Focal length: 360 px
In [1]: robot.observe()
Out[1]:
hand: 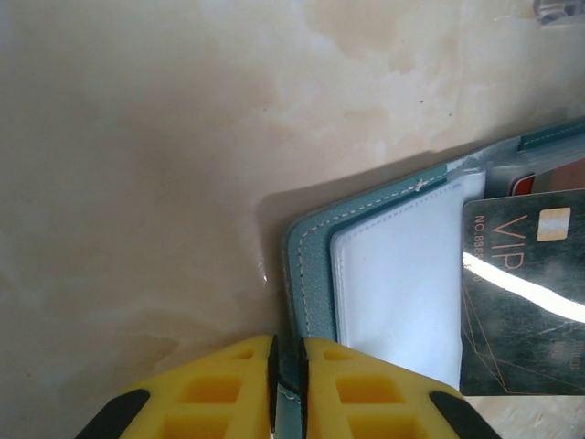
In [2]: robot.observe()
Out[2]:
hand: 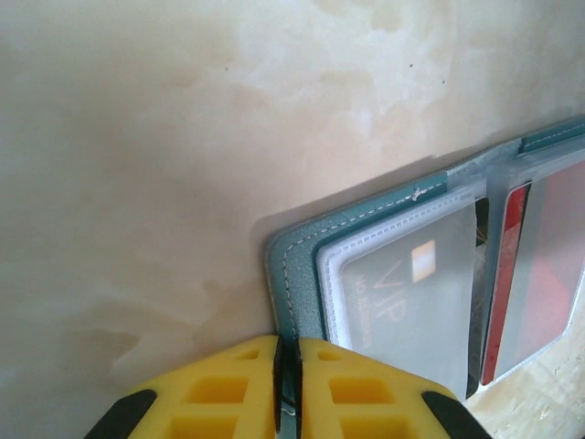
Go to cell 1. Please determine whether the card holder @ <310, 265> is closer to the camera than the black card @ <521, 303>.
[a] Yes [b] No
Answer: a
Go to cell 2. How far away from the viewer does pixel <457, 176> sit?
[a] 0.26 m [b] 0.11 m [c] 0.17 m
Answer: b
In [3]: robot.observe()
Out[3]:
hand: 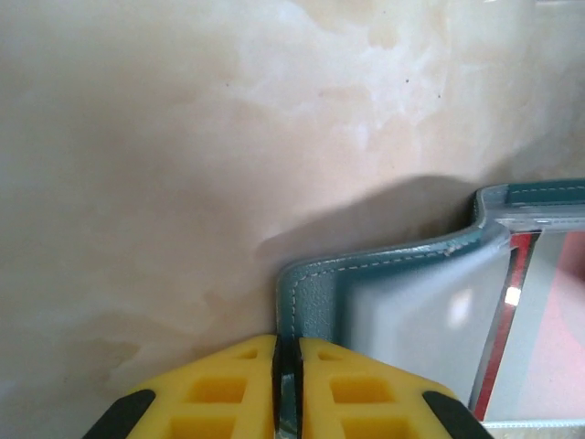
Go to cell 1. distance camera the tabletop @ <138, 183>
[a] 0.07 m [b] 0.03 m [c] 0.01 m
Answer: a
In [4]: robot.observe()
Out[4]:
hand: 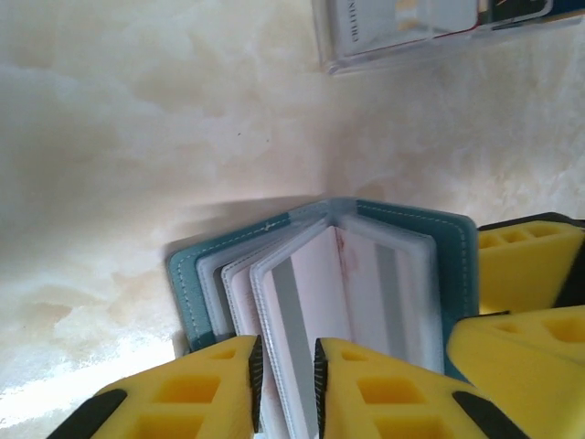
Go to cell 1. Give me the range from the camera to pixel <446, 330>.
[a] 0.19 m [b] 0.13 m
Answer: b
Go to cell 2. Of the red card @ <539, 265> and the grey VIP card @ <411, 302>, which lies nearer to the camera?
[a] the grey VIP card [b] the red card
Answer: a
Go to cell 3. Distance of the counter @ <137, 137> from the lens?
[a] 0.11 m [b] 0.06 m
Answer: b
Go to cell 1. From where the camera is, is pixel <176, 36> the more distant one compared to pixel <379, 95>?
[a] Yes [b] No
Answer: b
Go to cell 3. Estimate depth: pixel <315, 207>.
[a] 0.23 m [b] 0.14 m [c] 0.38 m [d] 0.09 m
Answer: d
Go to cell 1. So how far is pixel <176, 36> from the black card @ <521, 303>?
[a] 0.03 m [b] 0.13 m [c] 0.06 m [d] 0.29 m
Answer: b
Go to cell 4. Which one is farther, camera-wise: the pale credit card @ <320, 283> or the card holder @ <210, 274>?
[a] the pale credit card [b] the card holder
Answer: a
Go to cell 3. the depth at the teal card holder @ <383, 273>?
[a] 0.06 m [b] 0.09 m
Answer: b
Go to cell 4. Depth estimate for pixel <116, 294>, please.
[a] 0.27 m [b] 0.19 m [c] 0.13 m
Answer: c
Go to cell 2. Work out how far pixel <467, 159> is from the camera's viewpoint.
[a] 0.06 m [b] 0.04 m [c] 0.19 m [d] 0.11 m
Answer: d
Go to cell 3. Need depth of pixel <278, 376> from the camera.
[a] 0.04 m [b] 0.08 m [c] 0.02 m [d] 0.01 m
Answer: b
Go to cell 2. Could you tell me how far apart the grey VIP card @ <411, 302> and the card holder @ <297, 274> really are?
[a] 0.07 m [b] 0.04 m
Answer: b
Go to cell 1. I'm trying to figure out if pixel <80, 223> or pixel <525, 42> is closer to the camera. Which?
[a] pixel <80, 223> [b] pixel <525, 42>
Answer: a
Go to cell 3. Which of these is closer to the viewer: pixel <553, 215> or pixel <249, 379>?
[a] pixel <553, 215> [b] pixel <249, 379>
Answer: b
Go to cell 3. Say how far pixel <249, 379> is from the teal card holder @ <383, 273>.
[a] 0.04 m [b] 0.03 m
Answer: a
